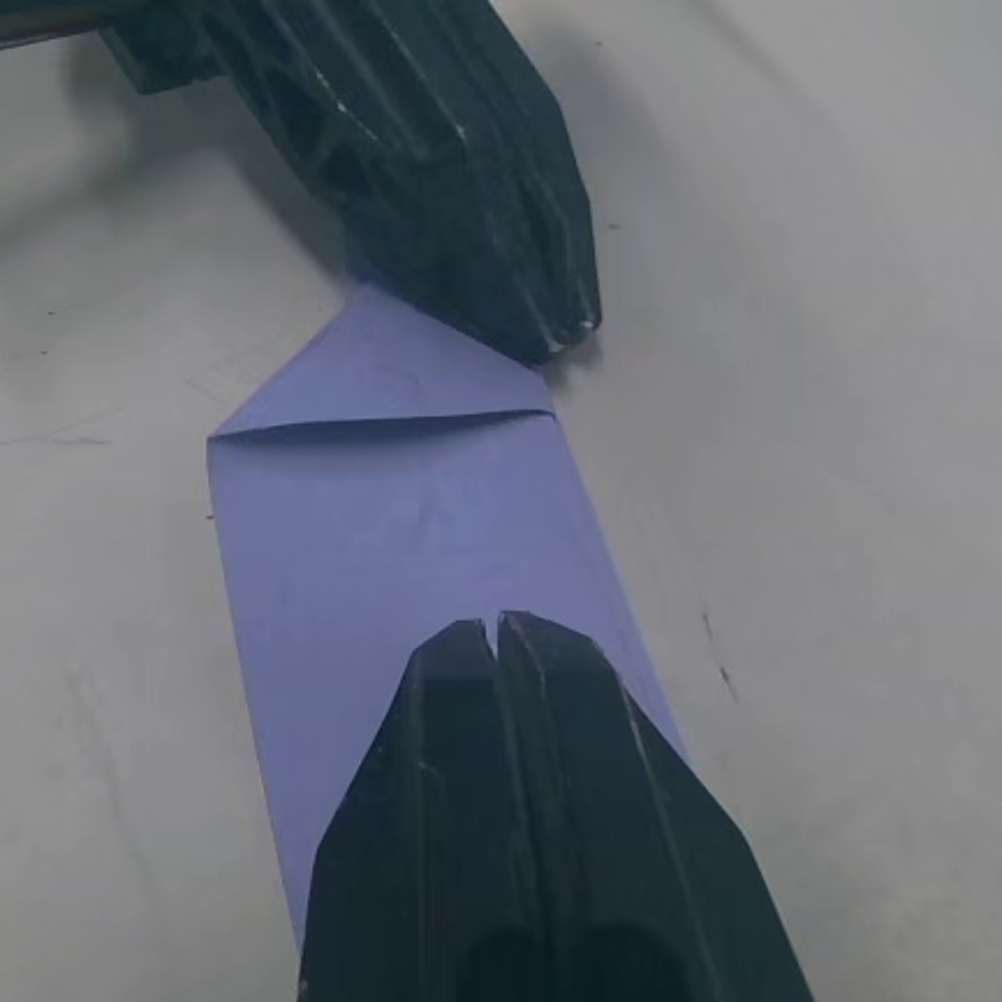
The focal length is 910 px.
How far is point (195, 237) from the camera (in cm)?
13.8
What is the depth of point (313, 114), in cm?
11.1
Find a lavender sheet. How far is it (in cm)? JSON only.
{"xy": [420, 521], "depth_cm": 11.5}
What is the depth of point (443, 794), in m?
0.067
